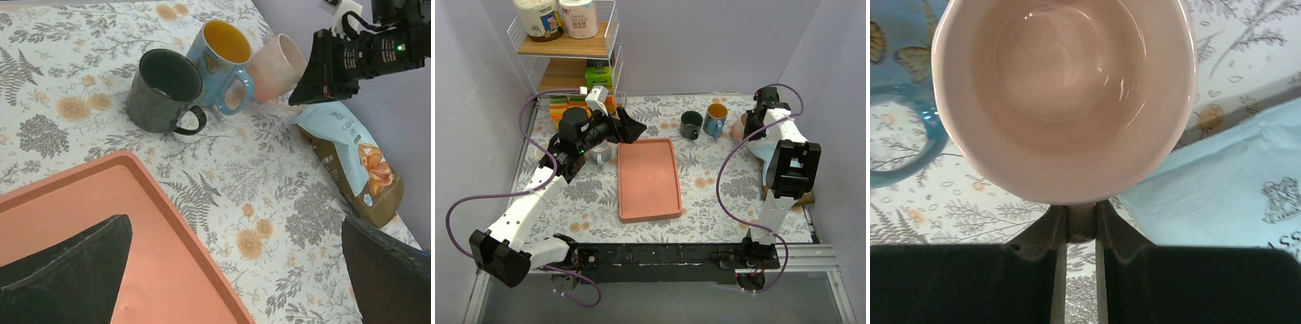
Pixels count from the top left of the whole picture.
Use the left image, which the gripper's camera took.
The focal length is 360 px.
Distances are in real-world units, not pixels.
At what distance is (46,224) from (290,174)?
0.402m

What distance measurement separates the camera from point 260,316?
485mm

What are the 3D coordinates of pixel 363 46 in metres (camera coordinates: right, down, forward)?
(0.198, -0.154, 0.479)

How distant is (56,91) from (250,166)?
1.015 feet

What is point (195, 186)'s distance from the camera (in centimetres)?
53.9

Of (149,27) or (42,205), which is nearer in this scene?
(42,205)

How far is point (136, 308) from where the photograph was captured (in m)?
0.408

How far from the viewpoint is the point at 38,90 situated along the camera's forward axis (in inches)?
19.70

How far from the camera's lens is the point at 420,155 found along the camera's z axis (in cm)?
71.1

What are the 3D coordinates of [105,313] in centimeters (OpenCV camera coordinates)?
(-3.8, 5.3, 12.4)

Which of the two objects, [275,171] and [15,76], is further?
[275,171]

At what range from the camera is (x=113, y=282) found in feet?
0.432

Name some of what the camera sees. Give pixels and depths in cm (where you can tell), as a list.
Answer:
- blue mug (219,62): 52.8 cm
- light-blue bag (357,154): 65.5 cm
- dark mug (164,91)

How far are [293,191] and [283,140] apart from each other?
0.106 meters

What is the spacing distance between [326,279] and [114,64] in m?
0.479

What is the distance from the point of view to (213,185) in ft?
1.820

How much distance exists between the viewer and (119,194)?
46.3 centimetres

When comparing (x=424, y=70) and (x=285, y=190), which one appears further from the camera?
(x=424, y=70)
